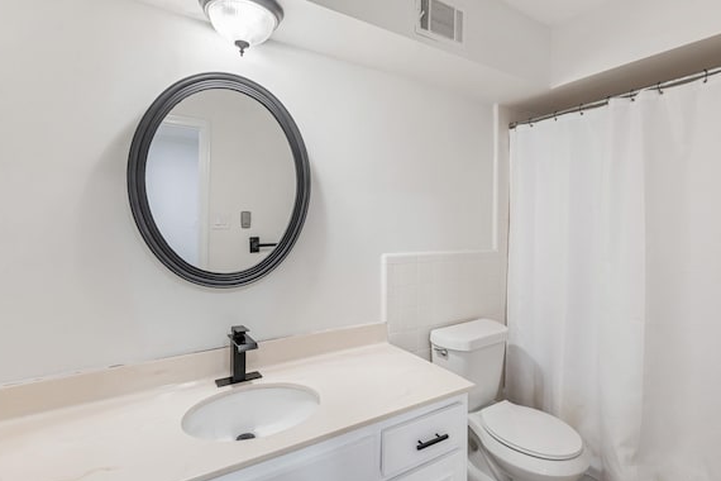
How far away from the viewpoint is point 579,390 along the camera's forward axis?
1806 millimetres

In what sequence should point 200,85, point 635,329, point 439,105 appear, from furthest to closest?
point 439,105 > point 635,329 > point 200,85

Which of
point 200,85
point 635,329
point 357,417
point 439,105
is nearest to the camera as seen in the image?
point 357,417

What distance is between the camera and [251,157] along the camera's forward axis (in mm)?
1350

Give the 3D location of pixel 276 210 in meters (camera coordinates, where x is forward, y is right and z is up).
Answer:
(1.39, -0.33, 0.12)

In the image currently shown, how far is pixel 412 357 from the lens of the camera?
1.49m

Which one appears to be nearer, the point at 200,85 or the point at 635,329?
the point at 200,85

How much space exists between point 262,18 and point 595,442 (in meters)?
2.33

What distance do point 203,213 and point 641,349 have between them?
189 centimetres

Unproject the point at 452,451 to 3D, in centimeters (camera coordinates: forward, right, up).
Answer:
(121, 31, -71)

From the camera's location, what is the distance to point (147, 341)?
1198mm

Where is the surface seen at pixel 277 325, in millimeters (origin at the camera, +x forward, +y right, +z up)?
(1421, -327, -337)

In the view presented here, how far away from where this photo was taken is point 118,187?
114 cm

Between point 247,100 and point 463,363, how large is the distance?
151cm

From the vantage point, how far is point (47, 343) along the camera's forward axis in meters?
1.07

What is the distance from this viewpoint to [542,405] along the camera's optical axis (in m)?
1.98

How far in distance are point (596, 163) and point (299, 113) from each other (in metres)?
1.45

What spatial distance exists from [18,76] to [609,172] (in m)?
2.24

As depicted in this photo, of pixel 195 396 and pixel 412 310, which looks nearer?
pixel 195 396

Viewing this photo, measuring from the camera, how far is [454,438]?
1.21 metres

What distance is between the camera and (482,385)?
1.81m

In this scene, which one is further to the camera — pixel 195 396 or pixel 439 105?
pixel 439 105

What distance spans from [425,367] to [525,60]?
1.51 meters
